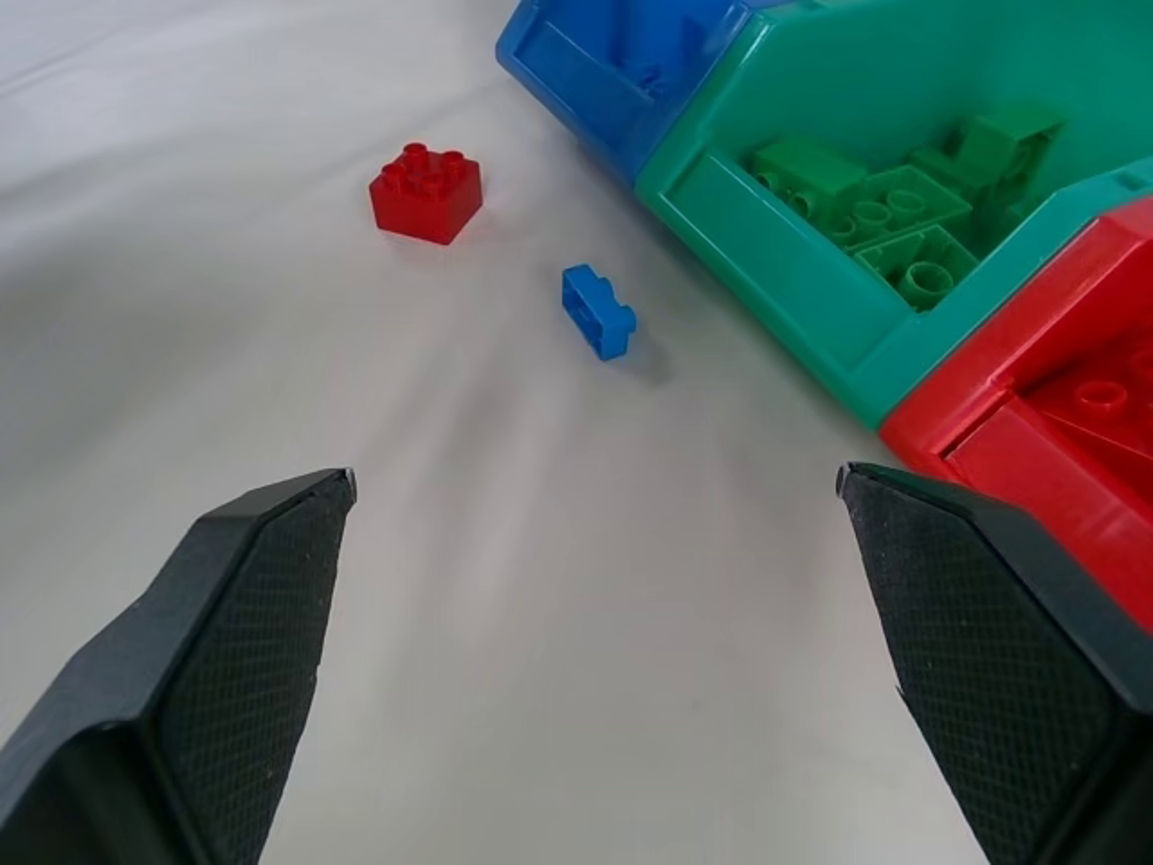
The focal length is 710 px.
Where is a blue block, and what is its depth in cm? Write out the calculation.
Position in the image: (606, 323)
Endpoints: (570, 269), (626, 348)
Span in pixels = √((626 - 570)² + (348 - 269)²) = 97 px
Physical span ≈ 3.2 cm
Depth = focal length × physical span / span in pixels = 710 × 3.2 / 97 = 23.4 cm
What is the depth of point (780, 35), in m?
0.21
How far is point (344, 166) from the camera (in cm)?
29.9
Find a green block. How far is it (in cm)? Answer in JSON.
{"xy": [926, 262], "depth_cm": 20.3}
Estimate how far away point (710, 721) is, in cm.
15.4
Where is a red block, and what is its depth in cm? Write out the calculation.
Position in the image: (426, 193)
Endpoints: (373, 180), (480, 205)
Span in pixels = √((480 - 373)² + (205 - 180)²) = 110 px
Physical span ≈ 4.0 cm
Depth = focal length × physical span / span in pixels = 710 × 4.0 / 110 = 25.8 cm
